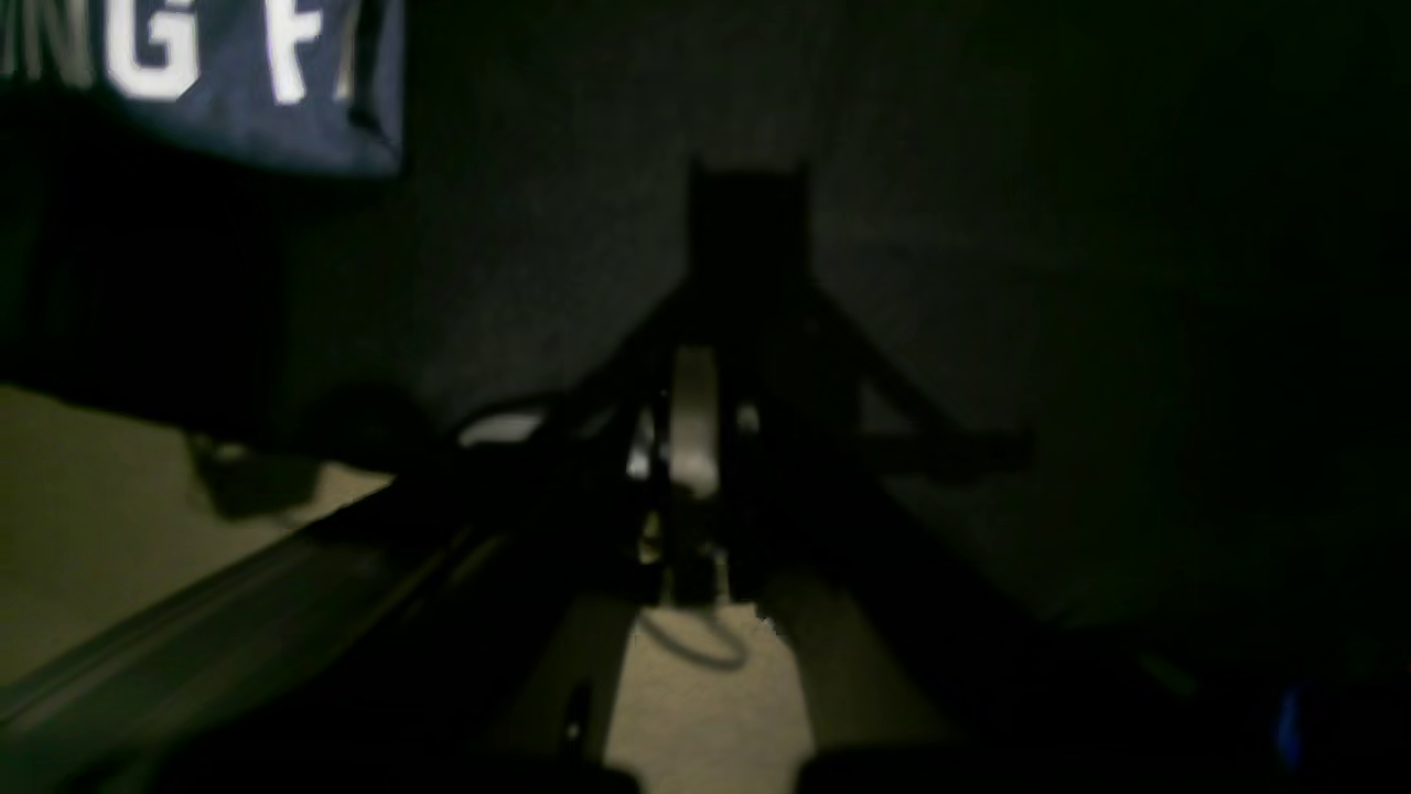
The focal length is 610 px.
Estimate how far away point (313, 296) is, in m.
0.18
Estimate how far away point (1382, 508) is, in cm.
18.4
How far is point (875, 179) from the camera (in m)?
0.17
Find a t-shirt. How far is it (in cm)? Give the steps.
Pixel: (219, 89)
Edges: (65, 89), (404, 89)
Size in pixels = 404 - 65 = 339 px
Actual size ≈ 10.2 cm
Depth = focal length × actual size / size in pixels = 610 × 10.2 / 339 = 18.4 cm
